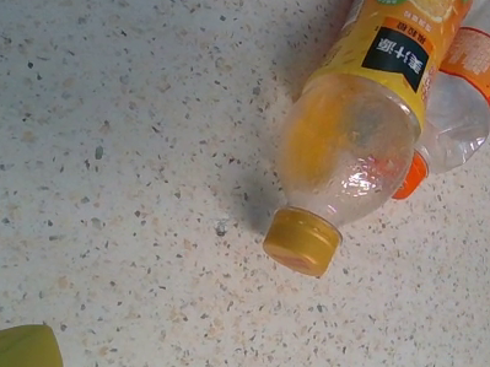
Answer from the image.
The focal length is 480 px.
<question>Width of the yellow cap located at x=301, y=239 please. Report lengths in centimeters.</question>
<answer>2.8 centimeters</answer>
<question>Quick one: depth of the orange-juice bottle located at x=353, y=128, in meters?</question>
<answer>0.204 meters</answer>
